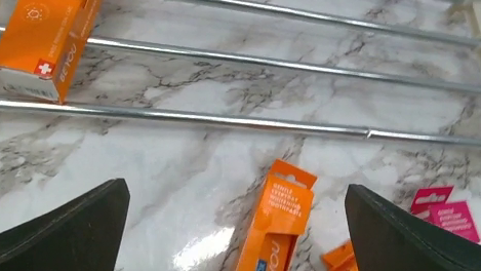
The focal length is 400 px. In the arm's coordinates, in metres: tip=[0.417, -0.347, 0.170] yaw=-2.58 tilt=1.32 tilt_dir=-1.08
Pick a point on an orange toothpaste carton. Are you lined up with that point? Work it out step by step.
Orange toothpaste carton: at (339, 262)
Where the gripper would land if lowered straight down: (187, 260)
Error right in the picture ≈ 0.112 m
Error up in the picture ≈ 0.001 m
Picture right, in the arm's axes = (cos(yaw), sin(yaw)) = (cos(-2.58), sin(-2.58)) = (-0.846, -0.533)
Picture up, in the arm's axes = (-sin(yaw), cos(yaw)) = (0.533, -0.846)
Move = error right · picture right + error up · picture up = 0.112 · (-0.846, -0.533) + 0.001 · (0.533, -0.846) = (-0.094, -0.061) m
Target = tip + move = (0.417, -0.347) + (-0.094, -0.061) = (0.323, -0.408) m
Length of the move = √((-0.094)² + (-0.061)²) = 0.112 m
Lined up (within 0.02 m)? 0.112 ≥ 0.02, so no
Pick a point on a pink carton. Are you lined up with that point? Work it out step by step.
Pink carton: at (453, 217)
Where the gripper would land if lowered straight down: (187, 260)
Error right in the picture ≈ 0.203 m
Error up in the picture ≈ 0.035 m
Picture right, in the arm's axes = (cos(yaw), sin(yaw)) = (cos(-2.58), sin(-2.58)) = (-0.846, -0.533)
Picture up, in the arm's axes = (-sin(yaw), cos(yaw)) = (0.533, -0.846)
Move = error right · picture right + error up · picture up = 0.203 · (-0.846, -0.533) + 0.035 · (0.533, -0.846) = (-0.153, -0.138) m
Target = tip + move = (0.417, -0.347) + (-0.153, -0.138) = (0.264, -0.485) m
Length of the move = √((-0.153)² + (-0.138)²) = 0.206 m
Lined up (within 0.02 m)? 0.206 ≥ 0.02, so no
